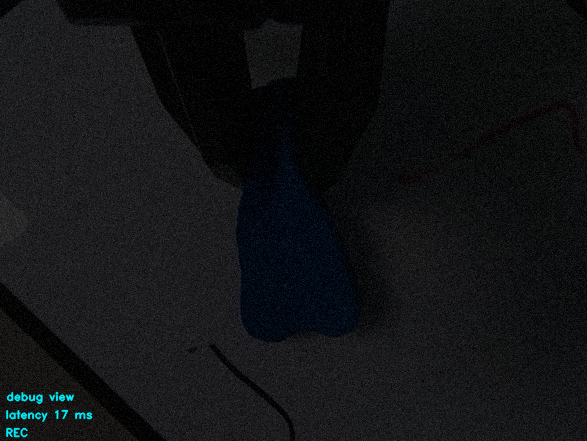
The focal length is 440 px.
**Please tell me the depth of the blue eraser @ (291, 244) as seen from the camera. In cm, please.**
12.6 cm

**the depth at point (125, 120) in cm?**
18.7 cm

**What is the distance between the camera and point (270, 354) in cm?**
18.2 cm

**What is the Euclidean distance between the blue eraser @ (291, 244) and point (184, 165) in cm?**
8.0 cm

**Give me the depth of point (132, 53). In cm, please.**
19.0 cm

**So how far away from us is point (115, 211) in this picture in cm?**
18.5 cm

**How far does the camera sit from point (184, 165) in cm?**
18.5 cm

